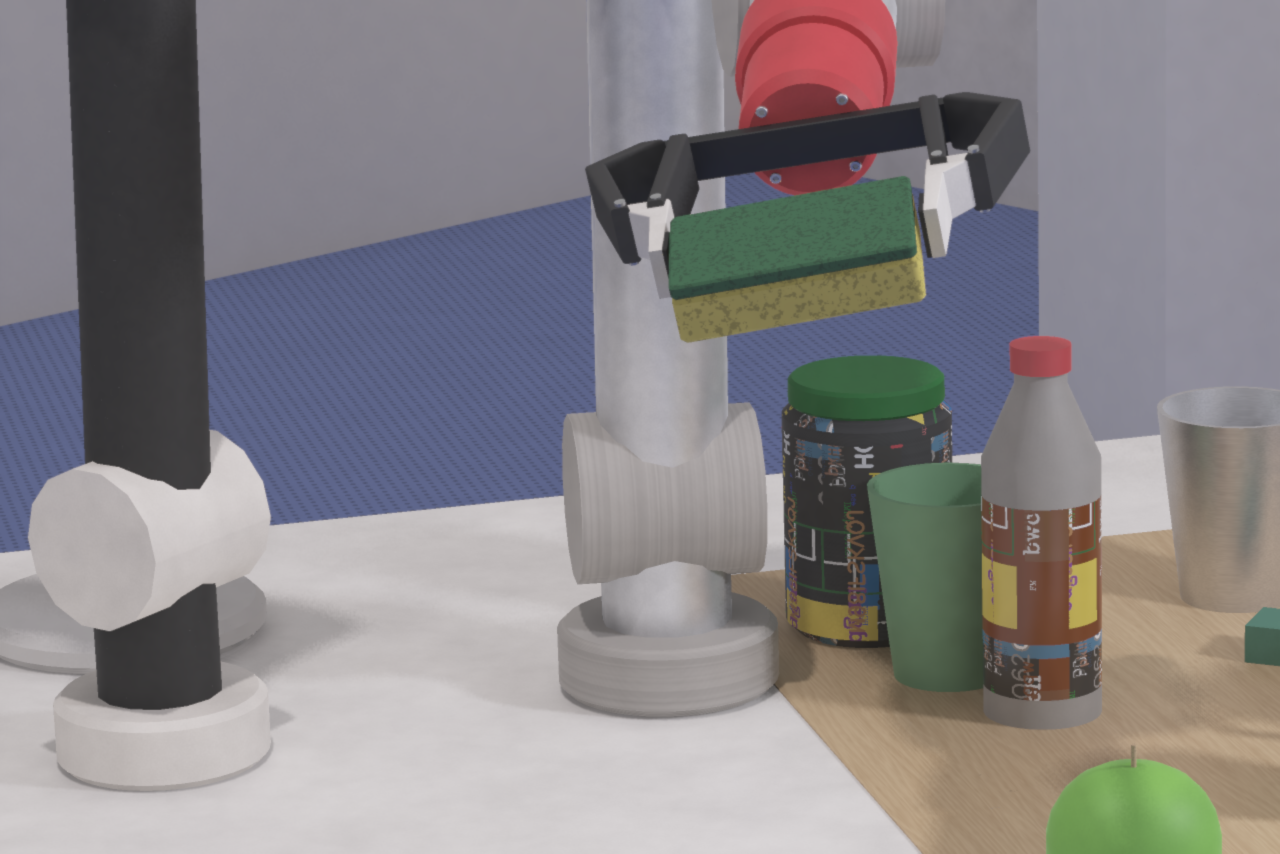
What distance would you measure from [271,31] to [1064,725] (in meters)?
3.858

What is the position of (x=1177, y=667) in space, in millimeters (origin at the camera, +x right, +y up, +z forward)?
(275, -123, 2247)

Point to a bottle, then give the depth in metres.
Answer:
(1041, 549), 2.137 metres

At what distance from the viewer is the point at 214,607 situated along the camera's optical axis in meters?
2.138

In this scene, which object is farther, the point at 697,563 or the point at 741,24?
the point at 697,563

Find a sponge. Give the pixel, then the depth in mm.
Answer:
[795,259], 1707 mm

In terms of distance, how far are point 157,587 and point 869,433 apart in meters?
0.393

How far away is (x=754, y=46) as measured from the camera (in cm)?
187.4

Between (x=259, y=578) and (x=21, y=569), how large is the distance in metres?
0.140

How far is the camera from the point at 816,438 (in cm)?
226.6

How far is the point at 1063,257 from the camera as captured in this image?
4.989 meters

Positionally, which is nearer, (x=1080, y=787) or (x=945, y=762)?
(x=1080, y=787)

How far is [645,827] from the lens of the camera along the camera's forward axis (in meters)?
2.051

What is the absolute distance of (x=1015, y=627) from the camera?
84.72 inches

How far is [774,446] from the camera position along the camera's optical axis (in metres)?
5.018

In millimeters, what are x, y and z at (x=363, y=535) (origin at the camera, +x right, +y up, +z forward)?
(-159, -62, 2521)

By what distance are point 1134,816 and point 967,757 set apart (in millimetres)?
253

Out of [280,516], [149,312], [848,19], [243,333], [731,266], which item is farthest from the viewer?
[243,333]

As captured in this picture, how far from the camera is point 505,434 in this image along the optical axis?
510.2cm
